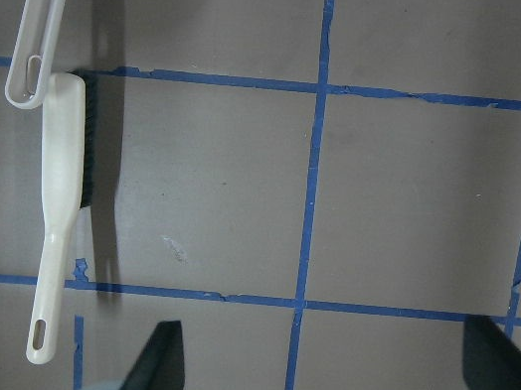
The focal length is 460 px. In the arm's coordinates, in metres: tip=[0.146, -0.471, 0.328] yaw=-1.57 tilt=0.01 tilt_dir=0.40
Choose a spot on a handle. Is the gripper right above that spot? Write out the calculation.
Handle: pixel (30, 68)
Spot straight below the gripper: (299, 185)
Error right in the image: about -0.234 m
Error up in the image: about 0.119 m
Image right, in the arm's axes = (cos(yaw), sin(yaw)) = (cos(-1.57), sin(-1.57)) = (0.001, -1.000)
Image up, in the arm's axes = (-sin(yaw), cos(yaw)) = (1.000, 0.001)
Move = error right * image right + error up * image up = -0.234 * (0.001, -1.000) + 0.119 * (1.000, 0.001) = (0.119, 0.234) m
Goal = tip + move = (0.146, -0.471) + (0.119, 0.234) = (0.265, -0.237) m
Distance to move = sqrt(0.119^2 + 0.234^2) = 0.263 m
Lined up (within 0.02 m)? 0.263 >= 0.02, so no
